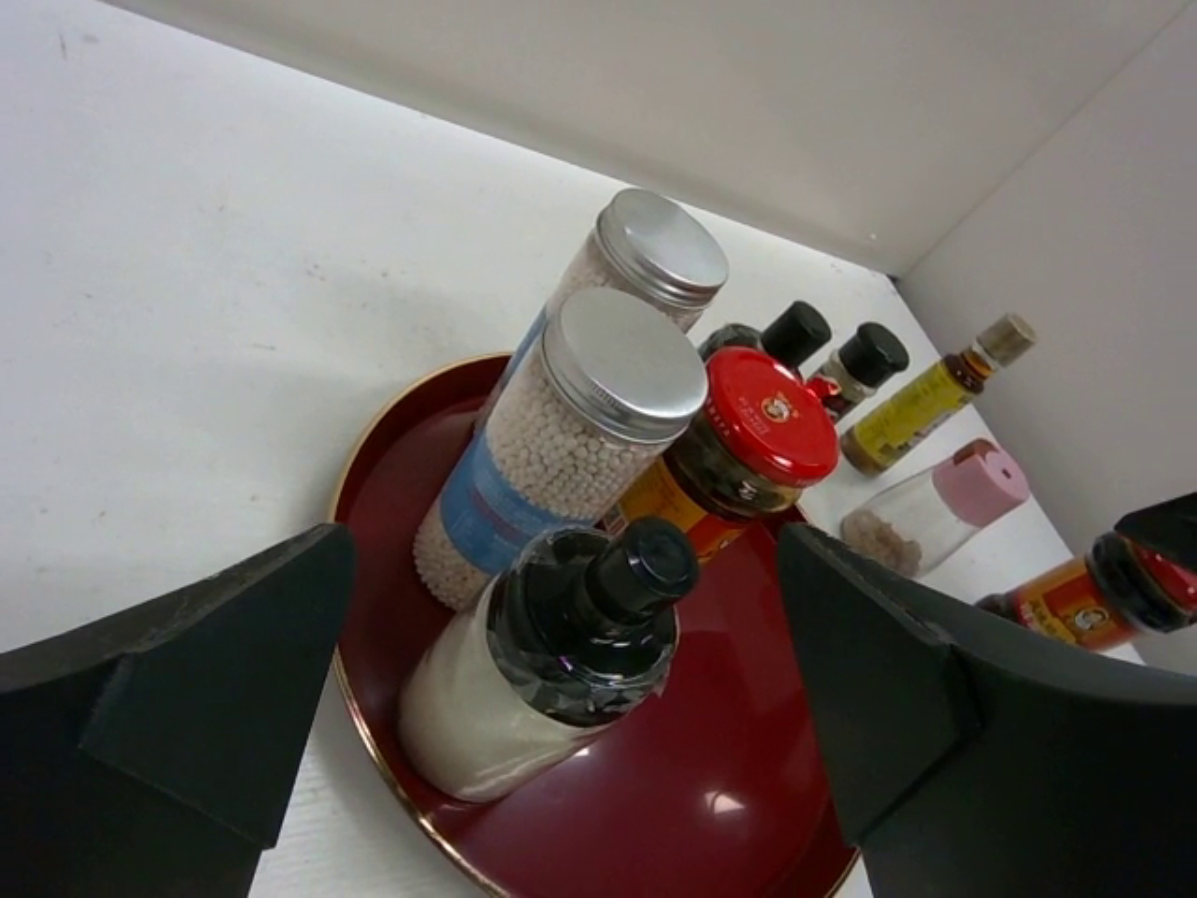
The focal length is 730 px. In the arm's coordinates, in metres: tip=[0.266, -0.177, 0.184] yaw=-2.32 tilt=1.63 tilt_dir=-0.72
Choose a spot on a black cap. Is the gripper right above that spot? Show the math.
Black cap: at (799, 332)
Spot straight below the gripper: (335, 793)
Offset right in the picture ~ 0.130 m
Offset up in the picture ~ 0.181 m
Picture right, in the arm's axes = (cos(yaw), sin(yaw)) = (cos(-2.32), sin(-2.32)) = (-0.681, -0.732)
Picture up, in the arm's axes = (-sin(yaw), cos(yaw)) = (0.732, -0.681)
Move = offset right * picture right + offset up * picture up = 0.130 * (-0.681, -0.732) + 0.181 * (0.732, -0.681) = (0.044, -0.218) m
Goal = tip + move = (0.266, -0.177) + (0.044, -0.218) = (0.310, -0.395) m
Length of the move = sqrt(0.044**2 + (-0.218)**2) = 0.222 m
Lined up (within 0.02 m)? 0.222 >= 0.02, so no
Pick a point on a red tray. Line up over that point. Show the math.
Red tray: at (700, 796)
Spot straight below the gripper: (335, 793)
Offset right in the picture ~ 0.159 m
Offset up in the picture ~ 0.023 m
Picture right, in the arm's axes = (cos(yaw), sin(yaw)) = (cos(-2.32), sin(-2.32)) = (-0.681, -0.732)
Picture up, in the arm's axes = (-sin(yaw), cos(yaw)) = (0.732, -0.681)
Move = offset right * picture right + offset up * picture up = 0.159 * (-0.681, -0.732) + 0.023 * (0.732, -0.681) = (-0.091, -0.132) m
Goal = tip + move = (0.266, -0.177) + (-0.091, -0.132) = (0.175, -0.309) m
Length of the move = sqrt((-0.091)**2 + (-0.132)**2) = 0.160 m
Lined up already (within 0.02 m)? 0.160 >= 0.02, so no
